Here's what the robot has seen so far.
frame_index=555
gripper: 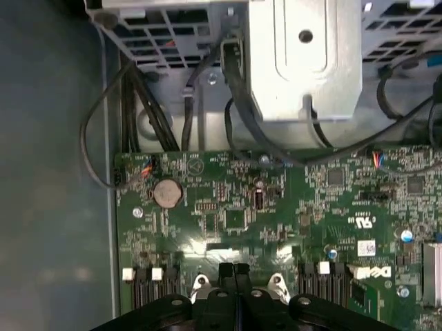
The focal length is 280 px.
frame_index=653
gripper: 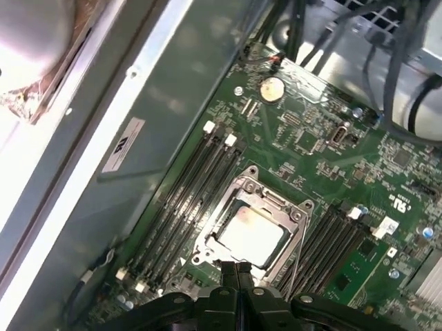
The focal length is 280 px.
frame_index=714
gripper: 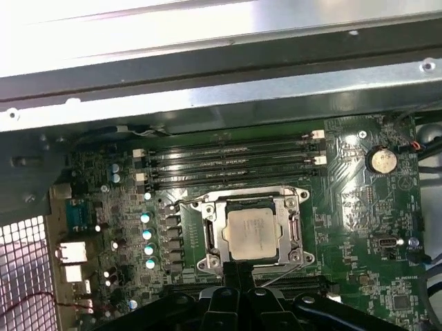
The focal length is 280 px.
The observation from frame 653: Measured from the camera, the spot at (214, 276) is 24.4 cm away.
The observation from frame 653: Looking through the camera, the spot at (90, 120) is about 9.3 cm away.
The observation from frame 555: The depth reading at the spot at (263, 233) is 20.2 cm.
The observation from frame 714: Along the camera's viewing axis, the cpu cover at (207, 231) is 23.8 cm out.
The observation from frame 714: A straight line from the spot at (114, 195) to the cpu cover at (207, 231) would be 9.1 cm long.
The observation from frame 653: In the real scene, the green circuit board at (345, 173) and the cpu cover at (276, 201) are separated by 6.3 cm, point to point.
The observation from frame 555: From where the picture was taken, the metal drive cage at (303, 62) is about 11.7 cm away.
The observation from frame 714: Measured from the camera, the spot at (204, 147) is 23.9 cm away.
